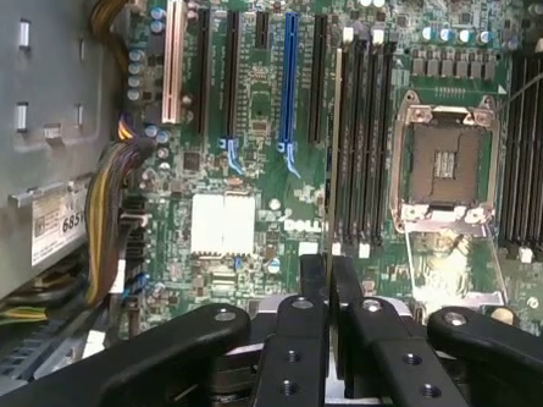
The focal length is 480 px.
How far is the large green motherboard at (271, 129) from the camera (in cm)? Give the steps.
True span ~ 26.2 cm
Edges: (132, 127), (504, 133)
Span in the image = sqrt((504 - 132)**2 + (133 - 127)**2) = 372 px
Depth = focal length * true span / span in the image = 480 * 26.2 / 372 = 33.8 cm
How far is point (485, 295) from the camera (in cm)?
35.1
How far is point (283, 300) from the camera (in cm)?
11.7
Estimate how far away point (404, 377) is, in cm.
8.0
